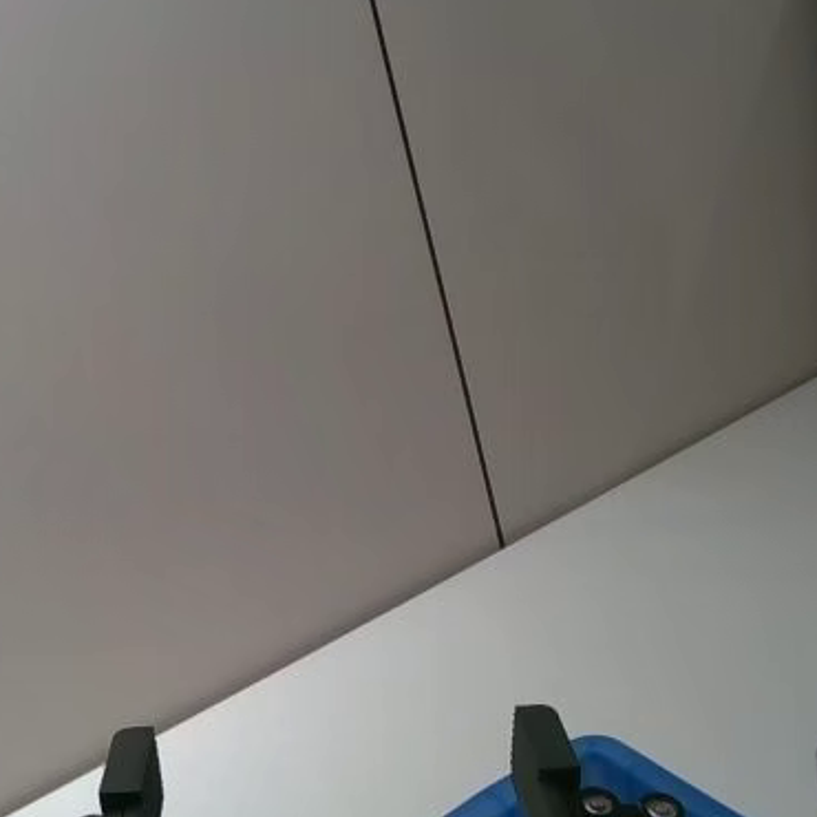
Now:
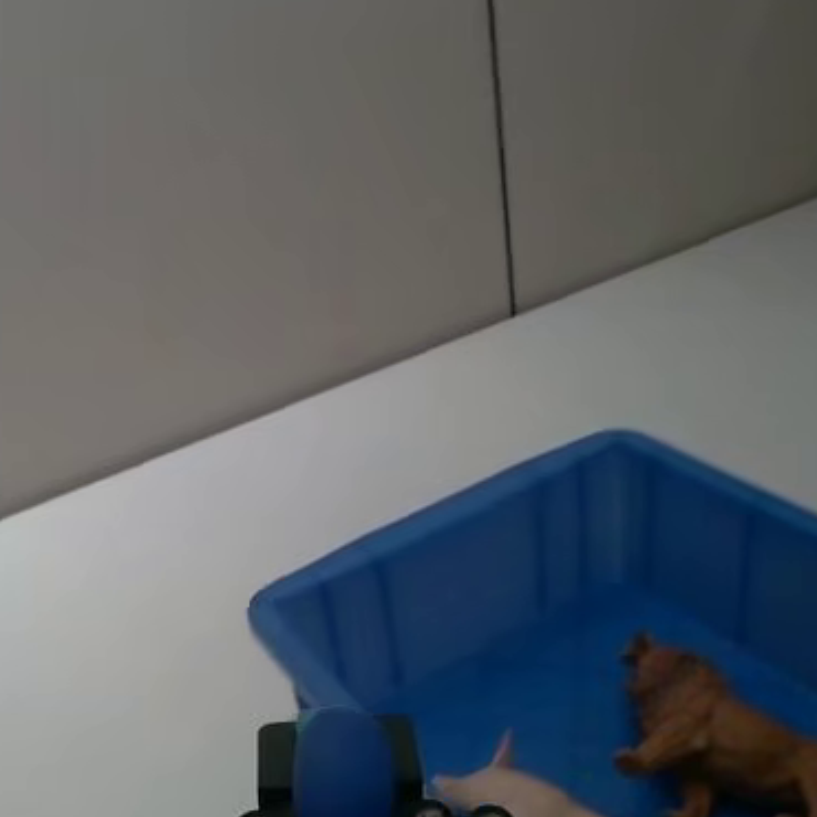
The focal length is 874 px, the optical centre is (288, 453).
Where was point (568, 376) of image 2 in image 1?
[558, 620]
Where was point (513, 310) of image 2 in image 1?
[501, 540]
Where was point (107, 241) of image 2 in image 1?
[81, 536]
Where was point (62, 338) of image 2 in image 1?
[42, 635]
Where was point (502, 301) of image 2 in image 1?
[489, 532]
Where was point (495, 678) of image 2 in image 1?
out of view
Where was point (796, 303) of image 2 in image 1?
[782, 518]
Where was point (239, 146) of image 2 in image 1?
[206, 429]
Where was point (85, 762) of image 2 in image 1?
out of view
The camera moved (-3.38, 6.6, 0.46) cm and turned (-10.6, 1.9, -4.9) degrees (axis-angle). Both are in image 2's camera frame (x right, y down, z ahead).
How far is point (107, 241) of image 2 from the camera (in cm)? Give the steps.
In image 1: (81, 536)
Lens distortion: small
Without the rotation = (81, 536) rotated by (10.6, -1.9, 4.9) degrees = (50, 355)
Shift in y = 355 − 241 = 114 px
Pixels from centre = 355 − 453 = -98 px
Depth = (focal length × move down − pixels from centre × move ahead) ÷ shift = (874 × 6.6 − (-98) × 0.46) ÷ 114 = (5768.4 − (-45.08)) ÷ 114 = 5813.48 ÷ 114 = 51.0 cm
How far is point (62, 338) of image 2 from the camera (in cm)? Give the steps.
In image 1: (42, 635)
Lens distortion: small
Without the rotation = (42, 635) rotated by (10.6, -1.9, 4.9) degrees = (8, 449)
Shift in y = 449 − 338 = 111 px
Pixels from centre = 449 − 453 = -4 px
Depth = (focal length × move down − pixels from centre × move ahead) ÷ shift = (874 × 6.6 − (-4) × 0.46) ÷ 111 = (5768.4 − (-1.84)) ÷ 111 = 5770.24 ÷ 111 = 52.0 cm
